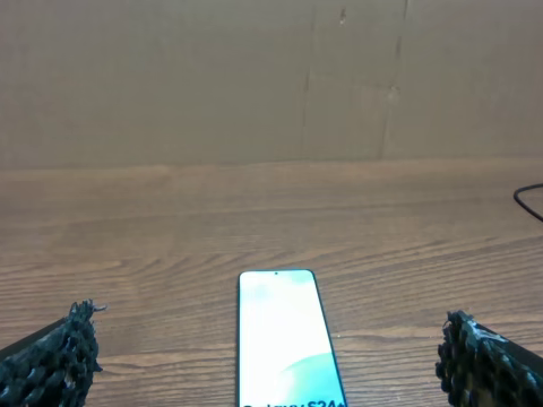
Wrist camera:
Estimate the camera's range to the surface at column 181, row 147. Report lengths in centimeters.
Its depth is about 60.1 centimeters.
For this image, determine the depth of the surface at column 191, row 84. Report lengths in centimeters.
Close to 55.9 centimeters.
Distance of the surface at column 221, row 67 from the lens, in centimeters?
The camera is 55.4 centimeters from the surface at column 221, row 67.
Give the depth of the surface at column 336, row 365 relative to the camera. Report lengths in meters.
It's about 0.275 meters away.
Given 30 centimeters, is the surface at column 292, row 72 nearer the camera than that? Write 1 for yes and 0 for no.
0
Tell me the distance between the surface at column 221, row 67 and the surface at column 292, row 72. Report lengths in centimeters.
Approximately 11.0 centimeters.
